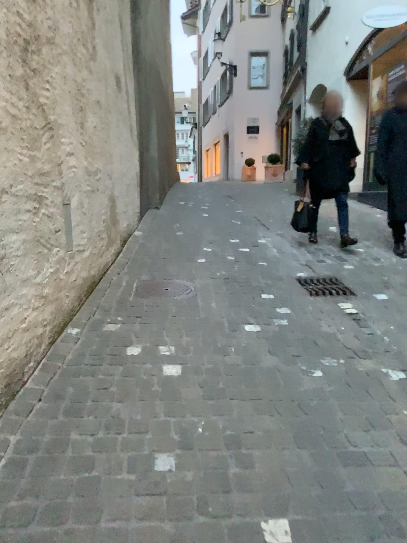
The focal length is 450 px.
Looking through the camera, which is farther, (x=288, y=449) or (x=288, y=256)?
(x=288, y=256)

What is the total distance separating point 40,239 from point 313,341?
1.64 meters

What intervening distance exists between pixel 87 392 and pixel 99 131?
2.41 meters

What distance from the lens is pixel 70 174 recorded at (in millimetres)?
2818

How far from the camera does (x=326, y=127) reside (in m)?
4.82

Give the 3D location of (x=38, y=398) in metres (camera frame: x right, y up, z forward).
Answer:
(-0.72, -0.59, 1.98)

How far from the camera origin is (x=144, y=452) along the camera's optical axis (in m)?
1.68

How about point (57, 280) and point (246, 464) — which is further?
point (57, 280)

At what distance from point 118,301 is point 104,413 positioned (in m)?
1.37

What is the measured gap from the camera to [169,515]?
140 cm

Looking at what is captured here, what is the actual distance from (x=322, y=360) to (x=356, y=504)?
1009 millimetres

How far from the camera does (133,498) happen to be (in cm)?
146

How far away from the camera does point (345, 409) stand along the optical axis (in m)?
2.00

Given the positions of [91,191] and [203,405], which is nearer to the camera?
[203,405]

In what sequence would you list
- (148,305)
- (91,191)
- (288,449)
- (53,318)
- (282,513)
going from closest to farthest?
(282,513) → (288,449) → (53,318) → (148,305) → (91,191)

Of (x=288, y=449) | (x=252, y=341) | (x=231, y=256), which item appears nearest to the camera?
(x=288, y=449)

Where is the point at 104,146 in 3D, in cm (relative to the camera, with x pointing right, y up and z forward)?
(-85, 103, 388)

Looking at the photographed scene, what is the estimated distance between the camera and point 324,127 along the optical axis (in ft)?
15.9

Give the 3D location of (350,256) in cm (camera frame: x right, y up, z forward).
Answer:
(150, 9, 458)

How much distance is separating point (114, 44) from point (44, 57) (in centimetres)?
258

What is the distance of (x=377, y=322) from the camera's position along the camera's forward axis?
9.77 ft

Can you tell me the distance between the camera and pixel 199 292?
344 cm

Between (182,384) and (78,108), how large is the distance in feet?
6.66
